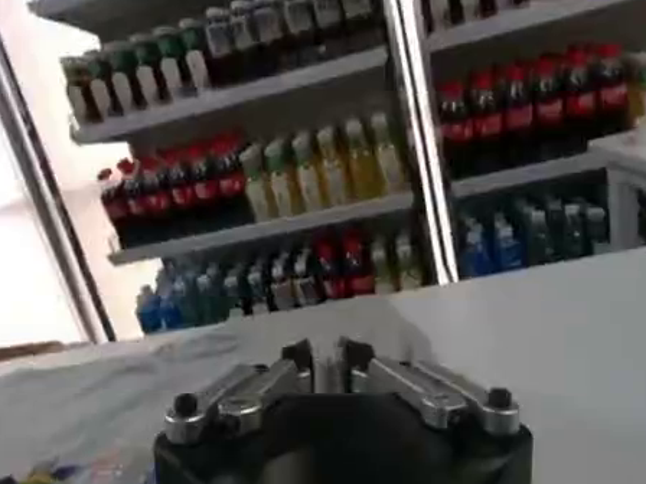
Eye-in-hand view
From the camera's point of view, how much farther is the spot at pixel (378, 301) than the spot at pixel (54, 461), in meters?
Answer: It's 0.139 m deeper.
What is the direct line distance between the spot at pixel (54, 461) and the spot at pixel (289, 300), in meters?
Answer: approx 0.990 m
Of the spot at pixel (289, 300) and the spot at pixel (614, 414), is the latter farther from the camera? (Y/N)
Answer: N
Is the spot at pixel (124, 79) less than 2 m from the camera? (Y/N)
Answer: Y
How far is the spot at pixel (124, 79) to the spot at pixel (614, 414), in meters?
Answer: 1.346 m or so.
